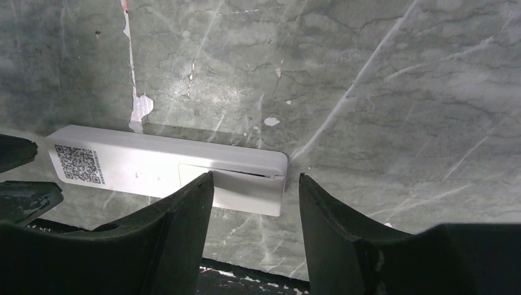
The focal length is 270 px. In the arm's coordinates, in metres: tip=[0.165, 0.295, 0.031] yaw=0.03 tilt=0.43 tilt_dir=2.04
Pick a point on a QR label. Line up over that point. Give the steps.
QR label: pixel (78, 159)
Where the gripper would land: (255, 179)
Error right in the image ≈ -0.111 m
Error up in the image ≈ 0.003 m
Image right, in the arm's axes = (cos(yaw), sin(yaw)) = (cos(0.03), sin(0.03)) = (1.000, 0.030)
Image up, in the arm's axes = (-sin(yaw), cos(yaw)) = (-0.030, 1.000)
Move = error right × image right + error up × image up = -0.111 × (1.000, 0.030) + 0.003 × (-0.030, 1.000) = (-0.111, 0.000) m
New position = tip + move = (0.165, 0.295) + (-0.111, 0.000) = (0.054, 0.295) m
Distance to move = √((-0.111)² + 0.000²) = 0.111 m
Lined up to begin with (within 0.02 m)? 0.111 ≥ 0.02, so no
